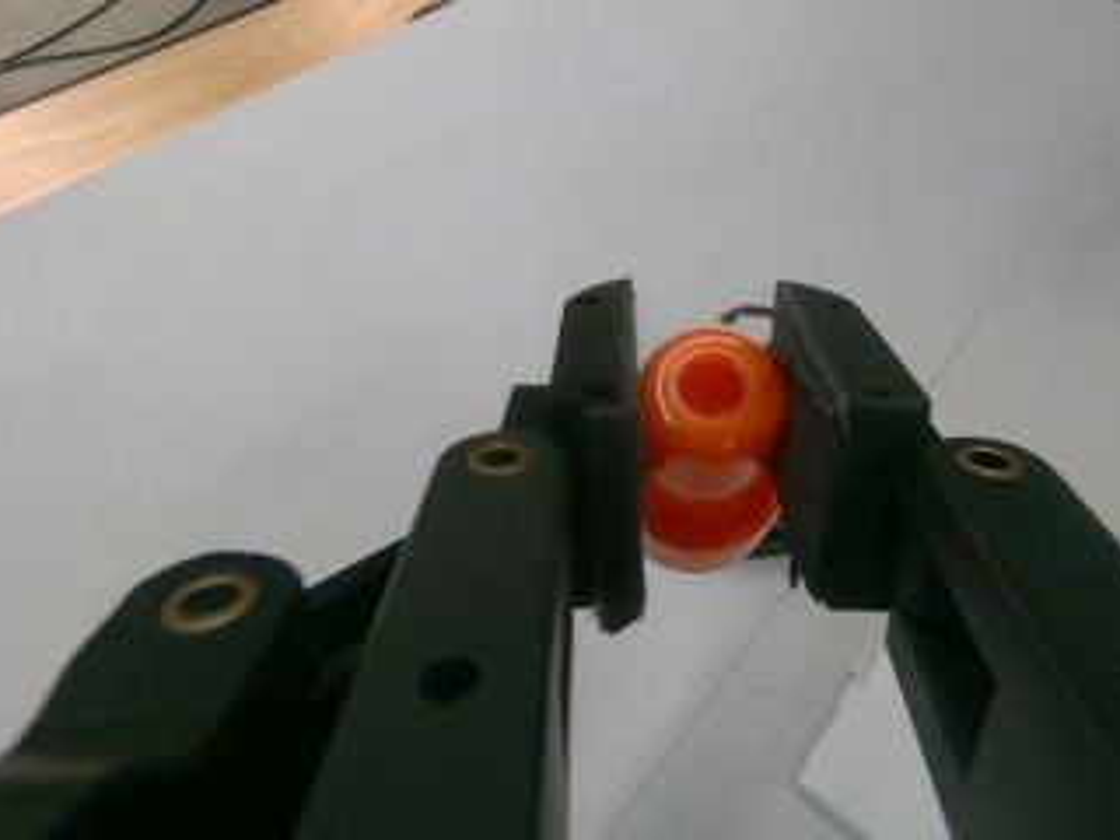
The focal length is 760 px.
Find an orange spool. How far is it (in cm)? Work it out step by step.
Position in the image: (708, 376)
Endpoints: (710, 330), (717, 568)
Size in pixels = √((717 - 710)² + (568 - 330)²) = 238 px
Real size ≈ 3.3 cm
Depth = focal length · real size / size in pixels = 760 · 3.3 / 238 = 10.5 cm
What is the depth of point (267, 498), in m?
0.210
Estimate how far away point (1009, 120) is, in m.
0.347
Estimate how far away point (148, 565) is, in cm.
19.7
